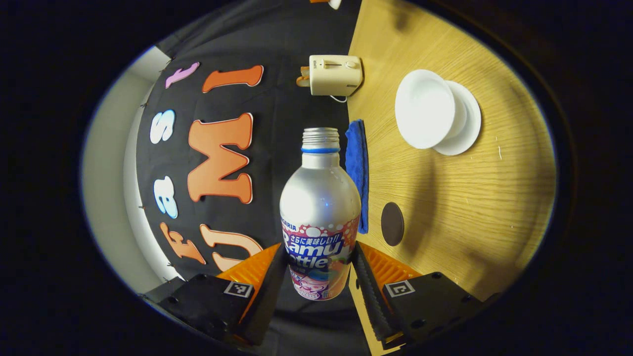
- Okay, the spot at pixel (319, 242) versus the spot at pixel (318, 83): which one's closer to the camera?
= spot at pixel (319, 242)
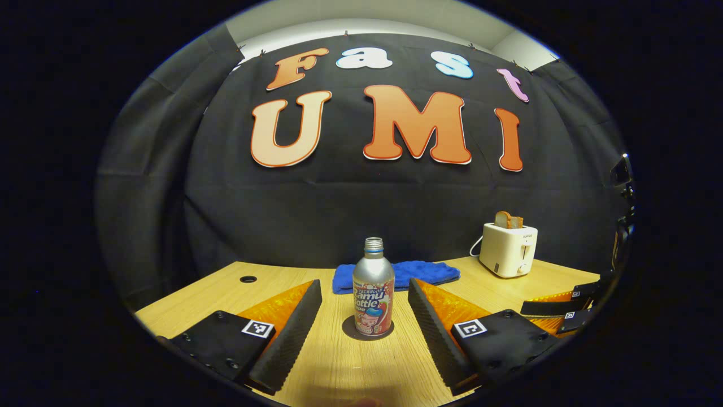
- Okay, the spot at pixel (439, 322) versus the spot at pixel (331, 164): which one's closer to the camera?
= spot at pixel (439, 322)
